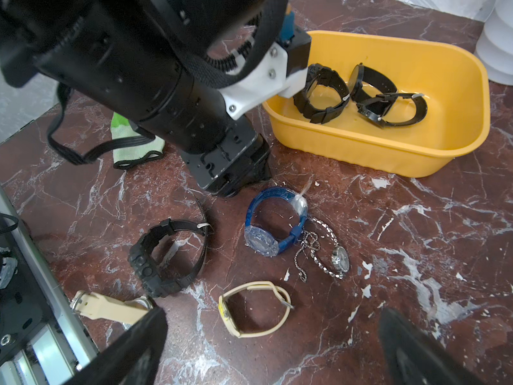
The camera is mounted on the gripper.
1. If we keep only the pixel columns to the right of the green glove's center, is the blue watch's center kept?
yes
2. To put the green glove on the opposite side of the blue watch in the camera's view, should it be moved left or right?
right
3. If you scatter-plot the objects' pixel coordinates on matplotlib's default y-up axes without inverting them, which of the blue watch or the green glove is plotted lower?
the green glove
